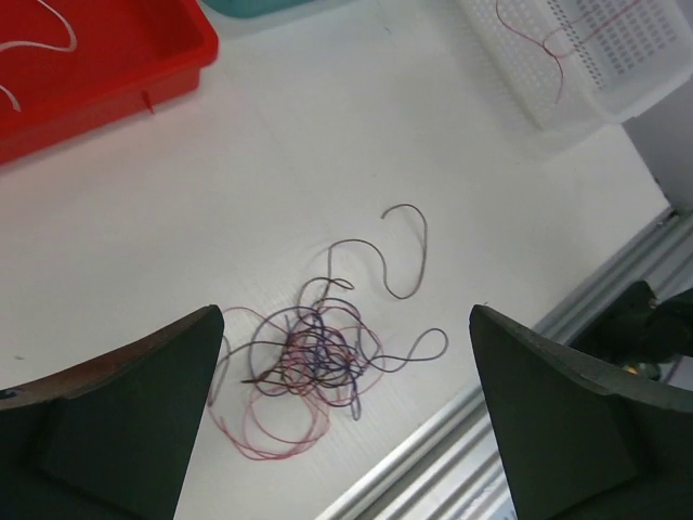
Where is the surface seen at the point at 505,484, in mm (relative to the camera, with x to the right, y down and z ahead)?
(199, 244, 468)

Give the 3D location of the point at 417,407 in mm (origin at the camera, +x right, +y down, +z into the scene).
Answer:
(93, 150, 456)

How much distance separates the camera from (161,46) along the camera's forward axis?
423mm

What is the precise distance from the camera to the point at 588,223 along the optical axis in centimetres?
57.2

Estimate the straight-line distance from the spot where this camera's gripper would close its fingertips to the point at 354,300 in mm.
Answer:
306

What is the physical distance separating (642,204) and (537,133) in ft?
0.69

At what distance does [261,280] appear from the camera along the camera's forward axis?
1.407ft

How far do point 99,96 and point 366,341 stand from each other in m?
0.33

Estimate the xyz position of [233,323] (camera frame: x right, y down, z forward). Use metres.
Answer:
(-0.098, 0.052, 0.415)

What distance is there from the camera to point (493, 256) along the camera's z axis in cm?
51.5

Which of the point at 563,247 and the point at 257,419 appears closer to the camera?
the point at 257,419

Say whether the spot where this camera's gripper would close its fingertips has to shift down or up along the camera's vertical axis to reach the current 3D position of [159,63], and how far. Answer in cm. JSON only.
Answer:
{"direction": "up", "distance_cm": 19.2}

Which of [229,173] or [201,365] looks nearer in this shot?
[201,365]

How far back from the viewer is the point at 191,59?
0.36 metres

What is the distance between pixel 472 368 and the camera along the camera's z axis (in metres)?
0.48

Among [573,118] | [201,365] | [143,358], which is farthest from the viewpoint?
[573,118]

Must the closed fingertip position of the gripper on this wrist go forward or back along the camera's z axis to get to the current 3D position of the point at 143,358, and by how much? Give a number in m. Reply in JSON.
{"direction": "back", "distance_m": 0.054}

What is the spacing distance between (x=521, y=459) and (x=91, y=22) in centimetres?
51.1

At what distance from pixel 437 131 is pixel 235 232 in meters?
0.28

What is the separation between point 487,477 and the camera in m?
0.47

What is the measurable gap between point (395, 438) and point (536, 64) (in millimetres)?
494

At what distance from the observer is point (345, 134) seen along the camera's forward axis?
48.0cm

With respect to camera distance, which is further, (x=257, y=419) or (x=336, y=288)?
(x=336, y=288)

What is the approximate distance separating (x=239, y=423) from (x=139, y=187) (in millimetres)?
247

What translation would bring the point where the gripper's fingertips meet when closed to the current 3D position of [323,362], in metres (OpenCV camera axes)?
(-0.009, 0.078, 0.284)

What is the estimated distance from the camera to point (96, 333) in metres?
0.38

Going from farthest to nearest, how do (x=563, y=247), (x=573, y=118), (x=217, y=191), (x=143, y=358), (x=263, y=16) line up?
(x=563, y=247), (x=573, y=118), (x=263, y=16), (x=217, y=191), (x=143, y=358)
